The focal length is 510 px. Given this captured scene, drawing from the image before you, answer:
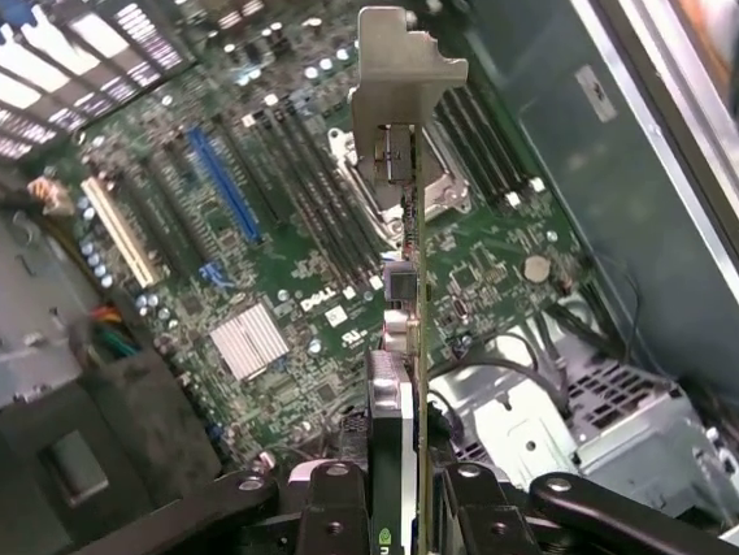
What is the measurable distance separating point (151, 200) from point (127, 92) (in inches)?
3.04

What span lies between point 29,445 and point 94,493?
0.126ft

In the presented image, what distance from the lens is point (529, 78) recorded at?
1.072ft

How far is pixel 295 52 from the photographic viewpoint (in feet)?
1.223

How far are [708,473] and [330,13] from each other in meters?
0.379

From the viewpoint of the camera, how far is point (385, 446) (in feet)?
0.418

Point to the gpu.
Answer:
[396,102]

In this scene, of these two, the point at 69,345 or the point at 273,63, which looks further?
the point at 273,63

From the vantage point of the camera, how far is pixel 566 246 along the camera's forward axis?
0.383 meters

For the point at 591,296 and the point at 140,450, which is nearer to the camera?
the point at 140,450

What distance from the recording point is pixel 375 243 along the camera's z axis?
0.377 m

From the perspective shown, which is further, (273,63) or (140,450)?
(273,63)

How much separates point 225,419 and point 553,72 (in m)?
0.322

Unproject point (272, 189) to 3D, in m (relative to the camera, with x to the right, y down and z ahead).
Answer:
(-0.071, -0.065, 0.374)

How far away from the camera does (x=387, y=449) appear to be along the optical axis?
0.127 meters

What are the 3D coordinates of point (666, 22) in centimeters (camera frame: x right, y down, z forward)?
(23.6, -20.2, 40.1)

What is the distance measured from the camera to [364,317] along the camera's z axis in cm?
38.0

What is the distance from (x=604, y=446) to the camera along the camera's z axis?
309mm
